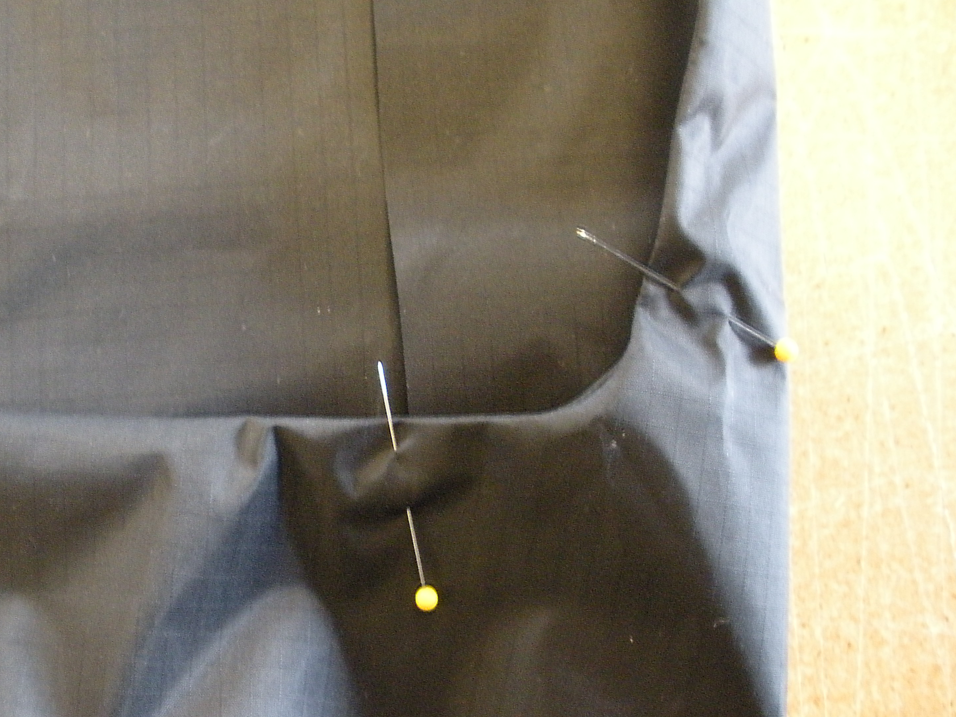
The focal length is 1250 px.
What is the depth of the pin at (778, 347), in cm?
22.7
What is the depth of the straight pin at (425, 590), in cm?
22.6
